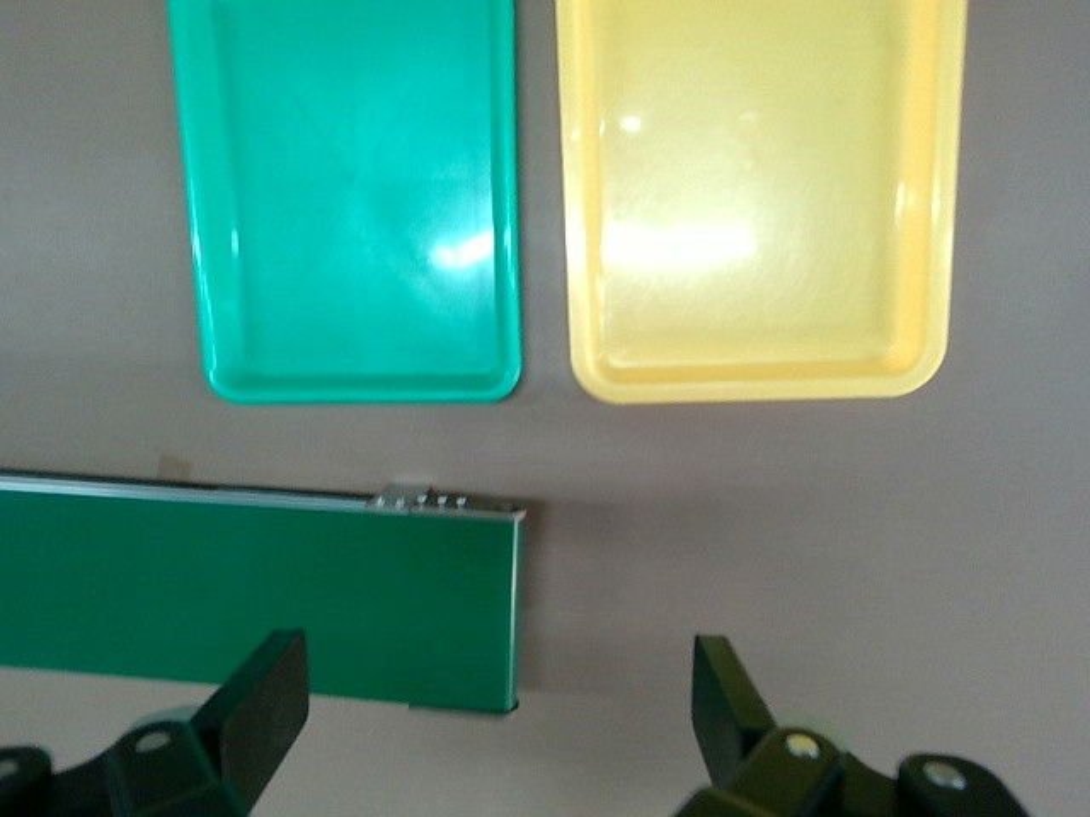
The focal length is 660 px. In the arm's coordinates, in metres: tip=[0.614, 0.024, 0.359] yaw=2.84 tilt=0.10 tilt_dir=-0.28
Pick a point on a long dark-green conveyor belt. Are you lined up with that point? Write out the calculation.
Long dark-green conveyor belt: pixel (258, 603)
Where the gripper would land: (575, 433)
Offset right in the picture: about -0.236 m
Offset up in the picture: about -0.120 m
Picture right, in the arm's axes = (cos(yaw), sin(yaw)) = (cos(2.84), sin(2.84)) = (-0.955, 0.297)
Picture up, in the arm's axes = (-sin(yaw), cos(yaw)) = (-0.297, -0.955)
Move = offset right * picture right + offset up * picture up = -0.236 * (-0.955, 0.297) + (-0.120) * (-0.297, -0.955) = (0.261, 0.045) m
Goal = tip + move = (0.614, 0.024) + (0.261, 0.045) = (0.875, 0.069) m
Length of the move = sqrt(0.261^2 + 0.045^2) = 0.265 m
Lined up (within 0.02 m)? 0.265 >= 0.02, so no
